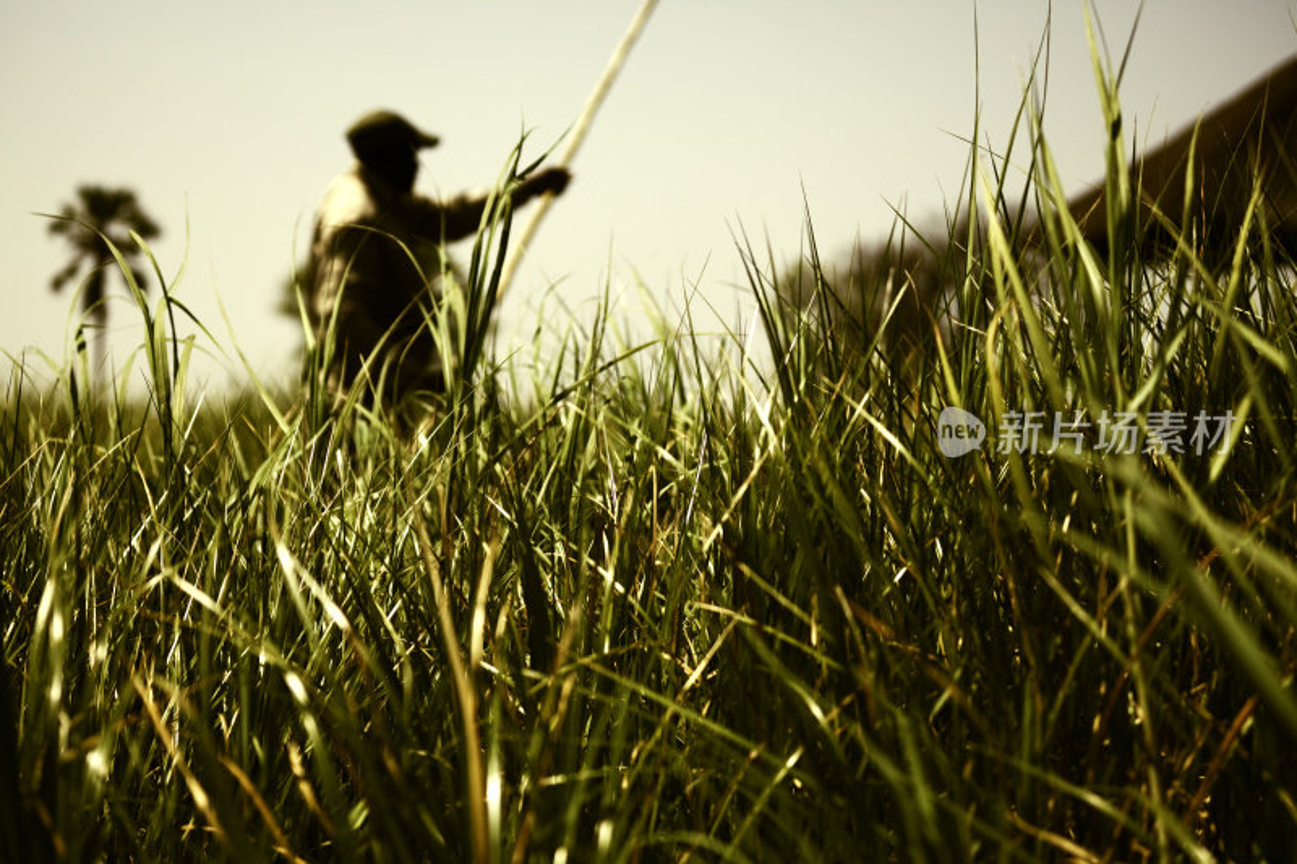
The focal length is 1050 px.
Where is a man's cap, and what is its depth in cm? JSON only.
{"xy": [386, 135], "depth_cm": 311.9}
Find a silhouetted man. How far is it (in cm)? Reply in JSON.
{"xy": [388, 256], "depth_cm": 313.1}
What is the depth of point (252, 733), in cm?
112.0
